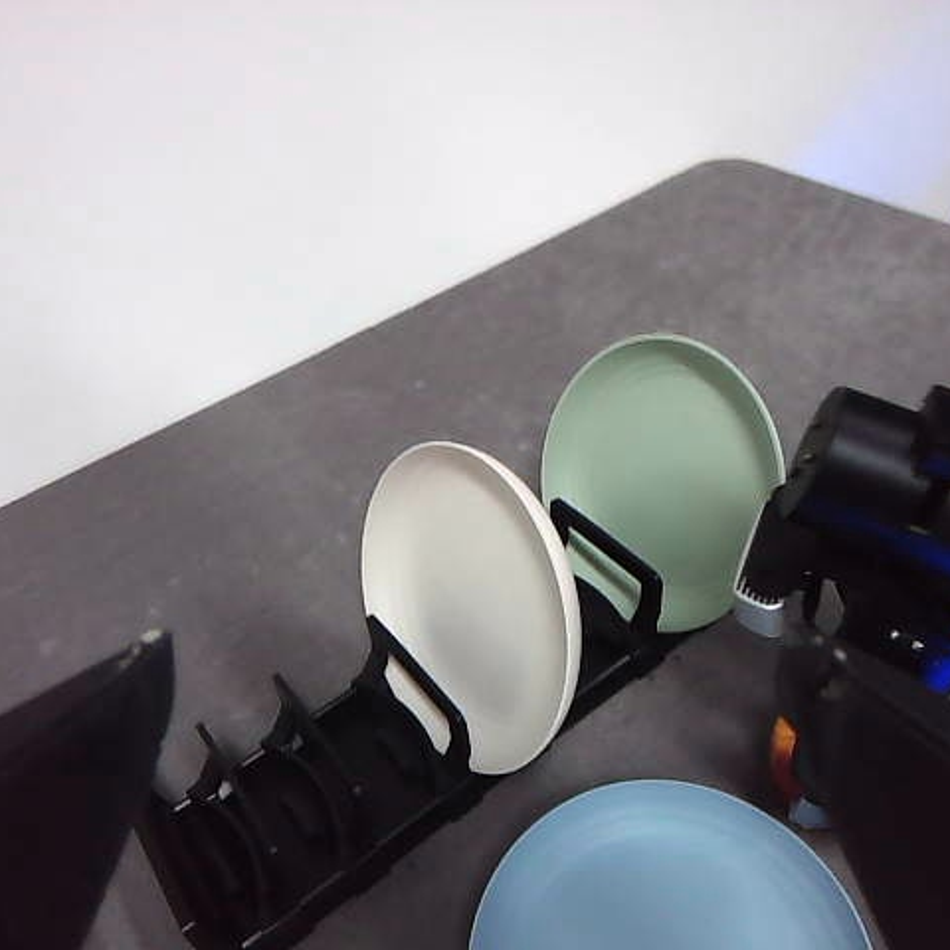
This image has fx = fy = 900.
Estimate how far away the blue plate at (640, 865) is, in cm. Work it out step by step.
Real span ~ 17.1 cm
Edges: (501, 864), (822, 864)
Span in the image = 822 - 501 = 321 px
Distance from the camera = focal length * real span / span in the image = 900 * 17.1 / 321 = 47.9 cm
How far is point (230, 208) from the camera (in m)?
0.825
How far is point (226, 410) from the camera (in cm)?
90.8
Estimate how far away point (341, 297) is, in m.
0.946
